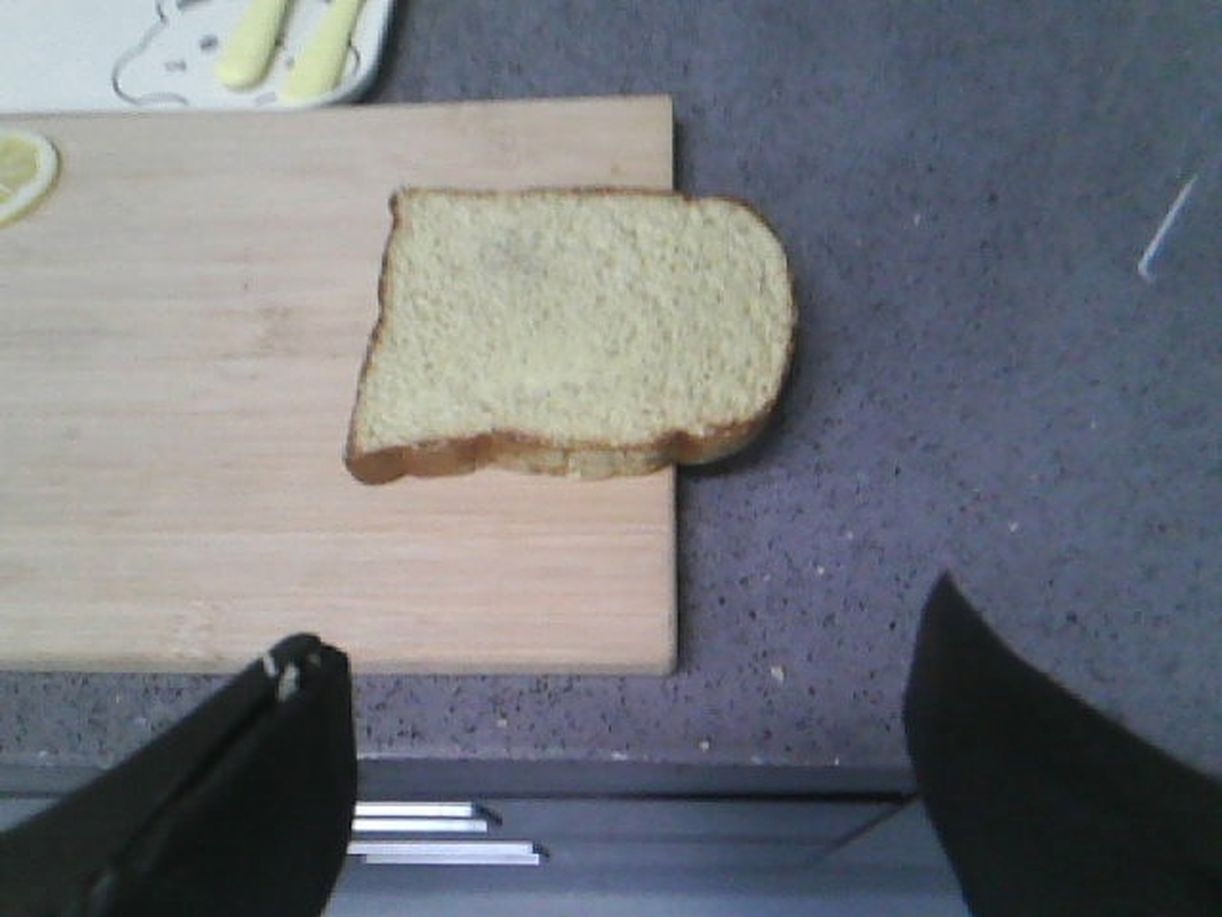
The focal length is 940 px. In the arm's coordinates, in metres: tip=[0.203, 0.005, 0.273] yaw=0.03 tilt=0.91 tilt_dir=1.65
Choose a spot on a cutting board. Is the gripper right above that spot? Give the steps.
Cutting board: at (188, 287)
Where the gripper would land: (671, 865)
Gap right in the image ≈ -0.168 m
Gap up in the image ≈ 0.198 m
Image right, in the arm's axes = (cos(yaw), sin(yaw)) = (cos(0.03), sin(0.03)) = (1.000, 0.030)
Image up, in the arm's axes = (-sin(yaw), cos(yaw)) = (-0.030, 1.000)
Move = gap right * image right + gap up * image up = -0.168 * (1.000, 0.030) + 0.198 * (-0.030, 1.000) = (-0.174, 0.193) m
New position = tip + move = (0.203, 0.005) + (-0.174, 0.193) = (0.029, 0.198) m
Distance to move = sqrt((-0.174)^2 + 0.193^2) = 0.260 m
Lined up (within 0.02 m)? 0.260 >= 0.02, so no
